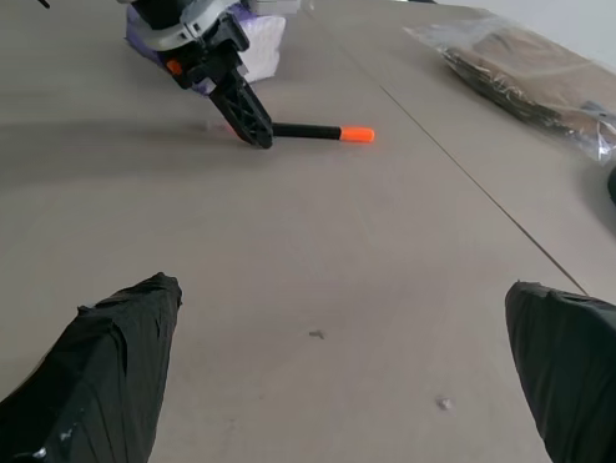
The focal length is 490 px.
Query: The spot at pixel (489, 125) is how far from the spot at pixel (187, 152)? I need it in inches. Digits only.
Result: 12.3
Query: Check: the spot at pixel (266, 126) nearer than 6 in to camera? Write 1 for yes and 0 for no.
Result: 0
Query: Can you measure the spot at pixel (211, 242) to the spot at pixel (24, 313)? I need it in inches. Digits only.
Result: 4.2
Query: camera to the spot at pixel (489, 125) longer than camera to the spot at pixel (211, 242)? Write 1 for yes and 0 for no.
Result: 1
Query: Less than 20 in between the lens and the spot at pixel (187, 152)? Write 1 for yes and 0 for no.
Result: 1
